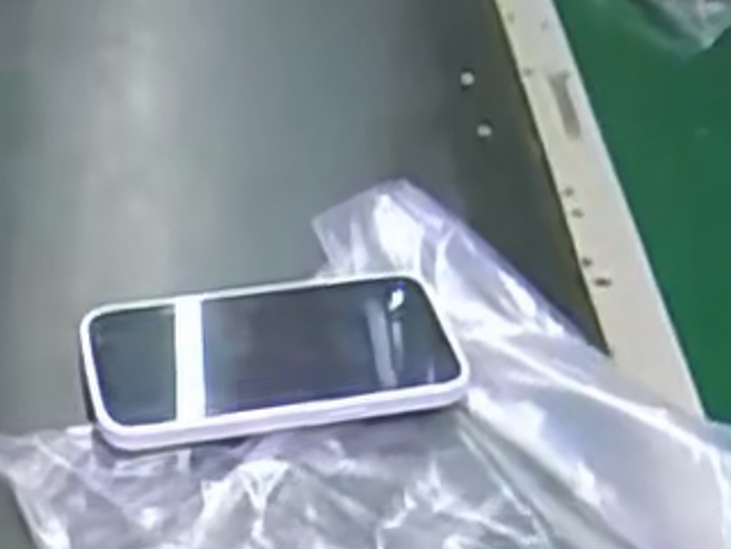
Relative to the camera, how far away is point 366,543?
526 mm

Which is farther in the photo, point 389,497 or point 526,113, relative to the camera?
point 526,113

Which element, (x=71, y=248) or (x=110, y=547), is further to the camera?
(x=71, y=248)

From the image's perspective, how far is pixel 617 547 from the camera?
21.20 inches

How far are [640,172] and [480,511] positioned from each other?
30.7cm

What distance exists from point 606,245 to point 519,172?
0.052 metres

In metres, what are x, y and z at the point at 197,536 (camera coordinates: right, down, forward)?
(-0.061, 0.095, 0.521)

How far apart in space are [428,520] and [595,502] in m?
0.064

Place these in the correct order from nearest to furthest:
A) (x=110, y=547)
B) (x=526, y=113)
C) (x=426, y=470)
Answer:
(x=110, y=547)
(x=426, y=470)
(x=526, y=113)

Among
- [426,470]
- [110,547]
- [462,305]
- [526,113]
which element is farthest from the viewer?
[526,113]

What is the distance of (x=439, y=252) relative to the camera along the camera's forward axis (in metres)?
0.640

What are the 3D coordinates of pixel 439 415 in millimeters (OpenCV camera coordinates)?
(29, 56, 580)

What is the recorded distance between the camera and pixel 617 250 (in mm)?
680

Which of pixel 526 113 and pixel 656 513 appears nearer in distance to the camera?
pixel 656 513

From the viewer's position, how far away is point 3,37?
72.1 centimetres

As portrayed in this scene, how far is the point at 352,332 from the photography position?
0.589 m

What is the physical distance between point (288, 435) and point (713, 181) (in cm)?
33.5

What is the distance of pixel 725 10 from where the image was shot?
821mm

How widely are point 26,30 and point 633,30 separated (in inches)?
13.25

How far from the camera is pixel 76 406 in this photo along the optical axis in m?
0.561

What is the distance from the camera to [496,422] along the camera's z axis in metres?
0.577

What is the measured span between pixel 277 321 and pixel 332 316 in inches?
0.90

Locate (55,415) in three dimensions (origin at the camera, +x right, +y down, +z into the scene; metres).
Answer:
(-0.120, 0.054, 0.558)
